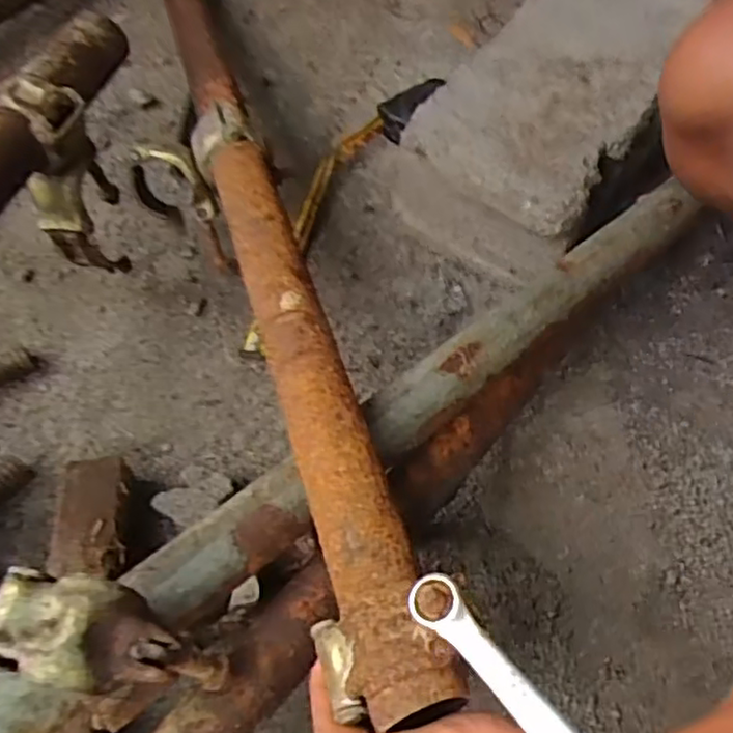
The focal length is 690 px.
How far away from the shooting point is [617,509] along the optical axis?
56.3 centimetres

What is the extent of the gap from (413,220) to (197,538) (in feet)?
1.366

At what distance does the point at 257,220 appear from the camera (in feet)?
1.798

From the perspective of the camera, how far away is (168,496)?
563mm

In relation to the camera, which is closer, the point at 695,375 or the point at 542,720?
the point at 542,720

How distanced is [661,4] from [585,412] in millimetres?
492

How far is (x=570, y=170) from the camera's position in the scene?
61.4 centimetres

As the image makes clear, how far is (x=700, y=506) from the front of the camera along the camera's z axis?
1.836 feet

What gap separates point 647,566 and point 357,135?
54.8cm

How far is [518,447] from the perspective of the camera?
59.3 centimetres

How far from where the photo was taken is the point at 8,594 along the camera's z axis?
13.49 inches

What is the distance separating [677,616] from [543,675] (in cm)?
11.8

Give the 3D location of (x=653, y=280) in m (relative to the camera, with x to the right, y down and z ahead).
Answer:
(0.290, -0.087, 0.684)

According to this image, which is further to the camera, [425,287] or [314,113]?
[314,113]

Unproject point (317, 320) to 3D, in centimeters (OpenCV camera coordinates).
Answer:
(-3.2, -3.1, 47.7)

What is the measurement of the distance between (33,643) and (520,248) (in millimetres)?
519

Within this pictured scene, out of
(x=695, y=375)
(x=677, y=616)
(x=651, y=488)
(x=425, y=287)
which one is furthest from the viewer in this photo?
(x=425, y=287)

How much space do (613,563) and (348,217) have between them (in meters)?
0.441

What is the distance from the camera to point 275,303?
488 millimetres

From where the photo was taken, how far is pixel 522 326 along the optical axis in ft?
1.715

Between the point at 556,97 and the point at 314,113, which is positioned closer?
the point at 556,97

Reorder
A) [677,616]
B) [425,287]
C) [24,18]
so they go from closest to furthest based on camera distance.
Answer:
[677,616] → [425,287] → [24,18]

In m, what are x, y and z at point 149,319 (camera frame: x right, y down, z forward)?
(-0.207, -0.044, 0.688)
